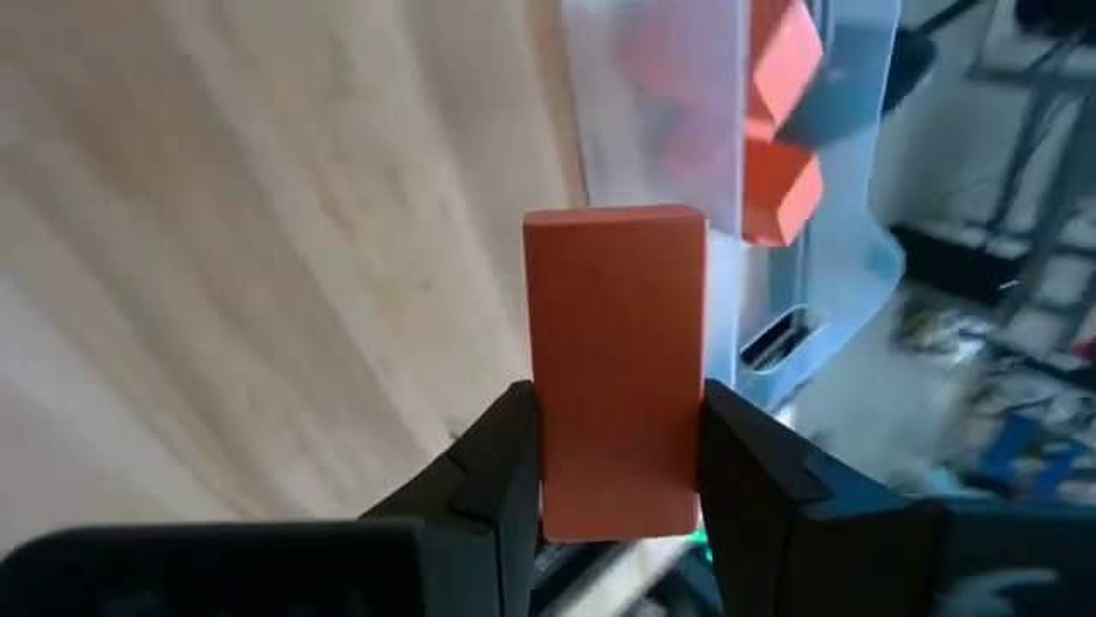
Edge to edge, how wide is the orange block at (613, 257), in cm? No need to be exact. 3 cm
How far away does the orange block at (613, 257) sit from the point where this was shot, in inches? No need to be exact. 3 in
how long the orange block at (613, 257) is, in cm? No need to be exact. 6 cm
